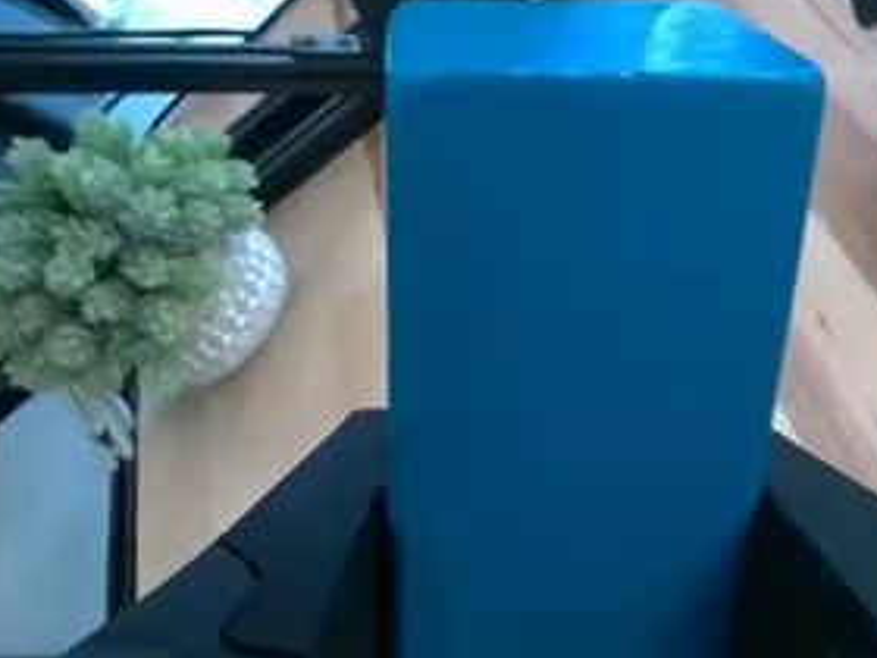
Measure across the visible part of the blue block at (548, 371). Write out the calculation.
Actual size: about 2.9 cm
Edges: (393, 371), (778, 371)
Apparent size = 778 - 393 = 385 px
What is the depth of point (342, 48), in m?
0.548
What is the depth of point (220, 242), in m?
0.487
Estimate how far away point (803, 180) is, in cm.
7.1
